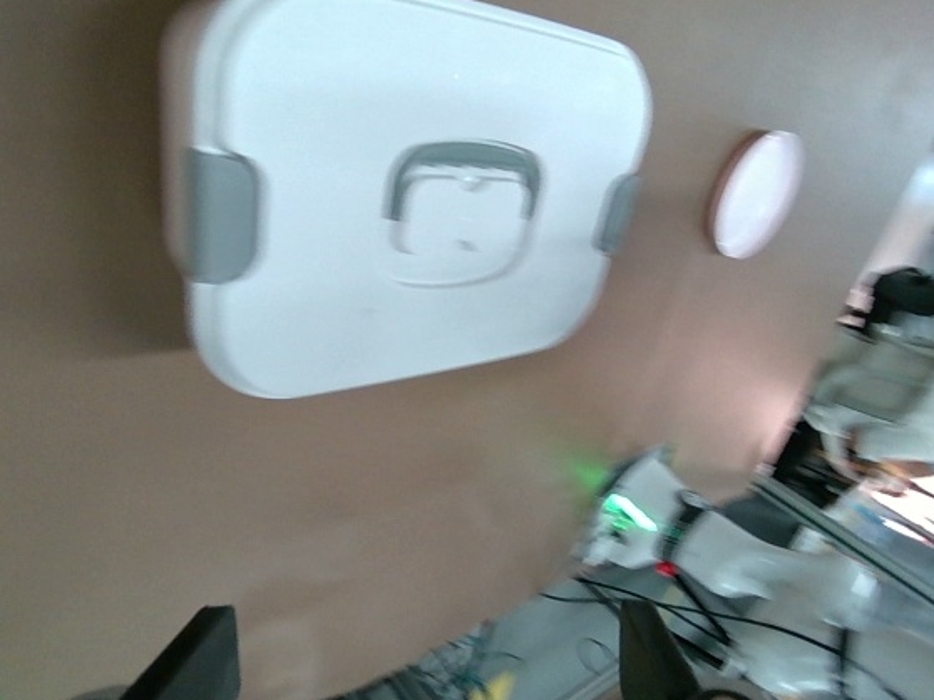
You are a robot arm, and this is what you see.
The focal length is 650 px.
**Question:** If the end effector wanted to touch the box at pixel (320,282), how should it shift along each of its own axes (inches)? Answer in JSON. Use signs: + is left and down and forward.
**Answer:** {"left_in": 3.1, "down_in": -3.7, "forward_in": 8.8}

